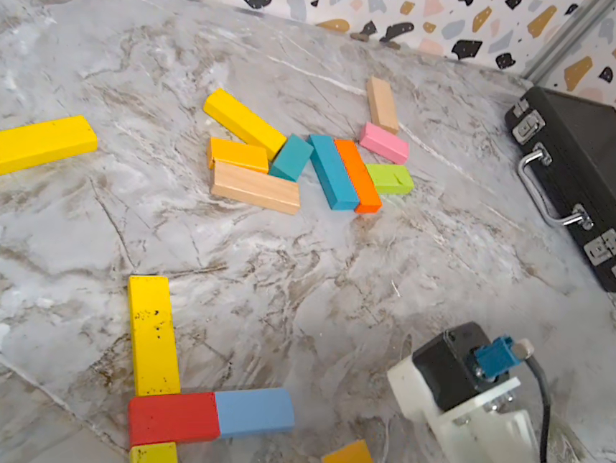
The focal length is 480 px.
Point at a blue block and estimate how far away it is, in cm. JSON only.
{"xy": [287, 165], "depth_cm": 49.6}
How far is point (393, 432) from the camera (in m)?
0.40
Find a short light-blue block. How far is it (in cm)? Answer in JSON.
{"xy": [258, 410], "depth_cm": 35.1}
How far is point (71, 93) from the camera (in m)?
0.46
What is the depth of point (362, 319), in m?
0.45
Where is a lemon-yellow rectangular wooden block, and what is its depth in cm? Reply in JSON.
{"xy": [24, 147], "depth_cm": 39.4}
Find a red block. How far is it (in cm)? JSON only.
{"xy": [163, 417], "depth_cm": 32.5}
